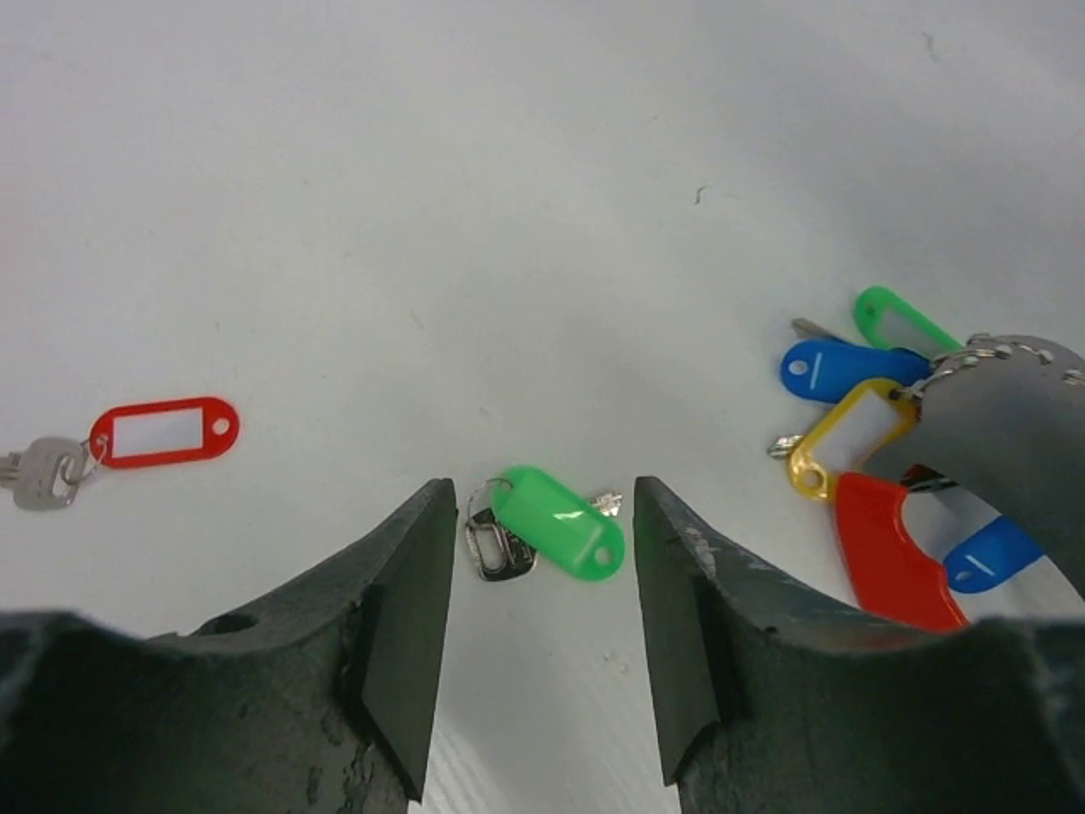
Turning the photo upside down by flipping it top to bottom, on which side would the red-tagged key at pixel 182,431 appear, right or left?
left
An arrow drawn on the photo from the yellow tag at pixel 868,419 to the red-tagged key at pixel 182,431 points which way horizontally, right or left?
left
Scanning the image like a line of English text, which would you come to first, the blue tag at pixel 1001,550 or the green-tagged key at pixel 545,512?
the green-tagged key
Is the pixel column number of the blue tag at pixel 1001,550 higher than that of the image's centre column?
yes
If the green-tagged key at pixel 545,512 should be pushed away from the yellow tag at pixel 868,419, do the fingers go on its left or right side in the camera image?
right
